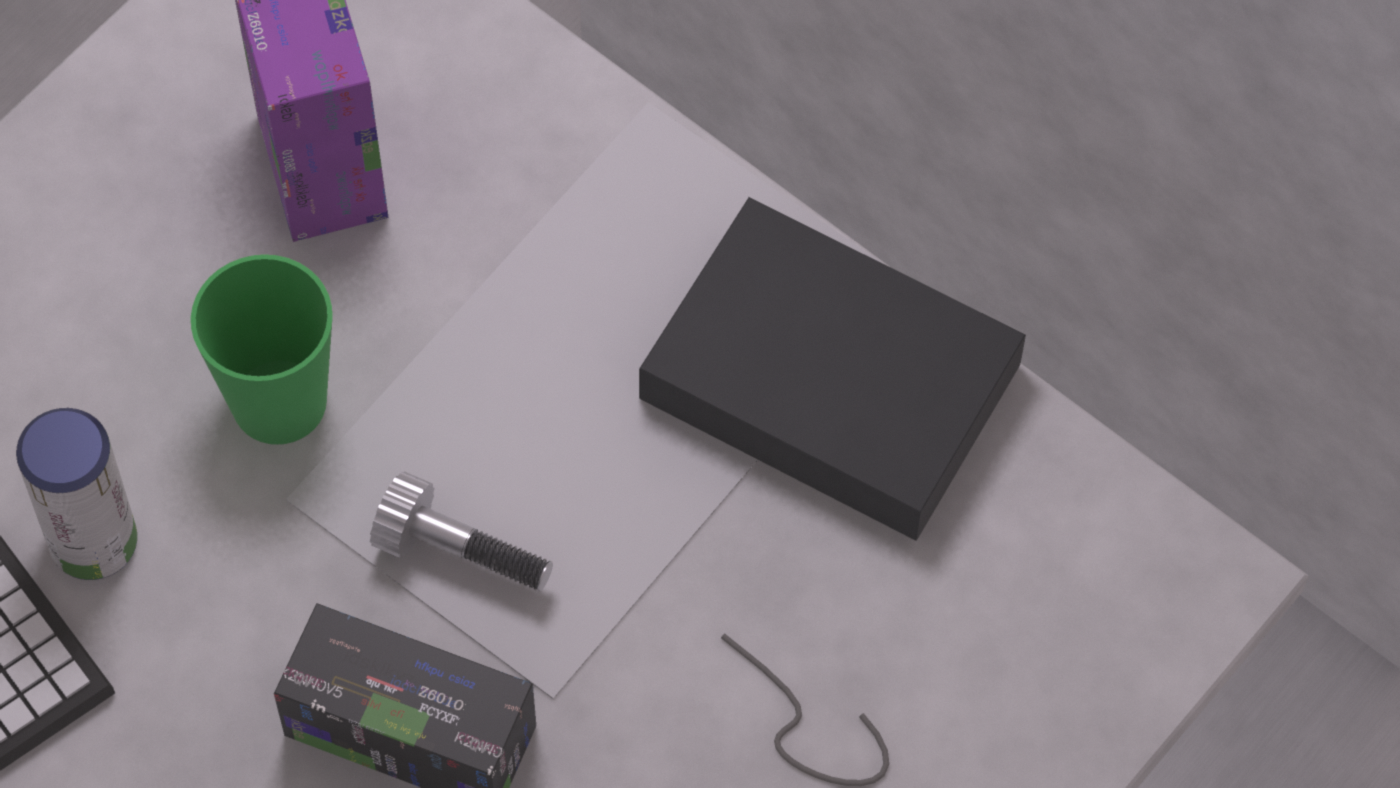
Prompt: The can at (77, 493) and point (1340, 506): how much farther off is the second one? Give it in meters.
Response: Around 0.66 metres

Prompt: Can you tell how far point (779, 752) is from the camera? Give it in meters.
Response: Around 2.24 metres

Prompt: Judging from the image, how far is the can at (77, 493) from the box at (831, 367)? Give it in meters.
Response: Around 0.45 metres

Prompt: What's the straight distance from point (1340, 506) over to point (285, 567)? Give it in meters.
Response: Around 0.90 metres

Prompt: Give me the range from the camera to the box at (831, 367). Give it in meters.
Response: Around 2.30 metres

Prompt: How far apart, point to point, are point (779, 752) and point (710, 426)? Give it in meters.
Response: Around 0.21 metres

